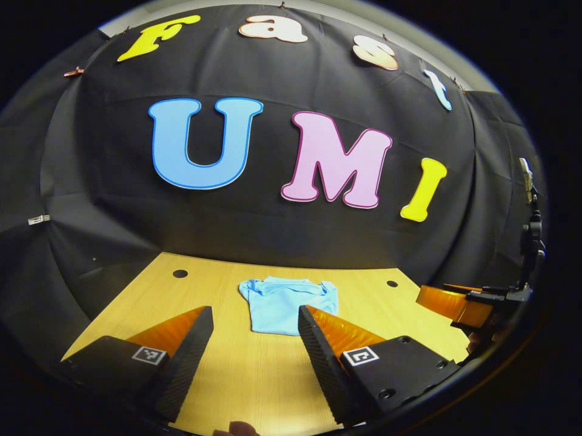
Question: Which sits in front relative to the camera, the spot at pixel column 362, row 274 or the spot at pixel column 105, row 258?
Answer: the spot at pixel column 105, row 258

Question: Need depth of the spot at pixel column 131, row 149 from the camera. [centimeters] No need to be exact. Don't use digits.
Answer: forty centimetres

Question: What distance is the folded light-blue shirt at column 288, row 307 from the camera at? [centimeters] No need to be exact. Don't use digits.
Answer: fifty centimetres

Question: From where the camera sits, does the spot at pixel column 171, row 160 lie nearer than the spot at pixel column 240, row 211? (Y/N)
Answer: Y

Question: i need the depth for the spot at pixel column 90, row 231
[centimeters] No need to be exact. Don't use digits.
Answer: forty-one centimetres

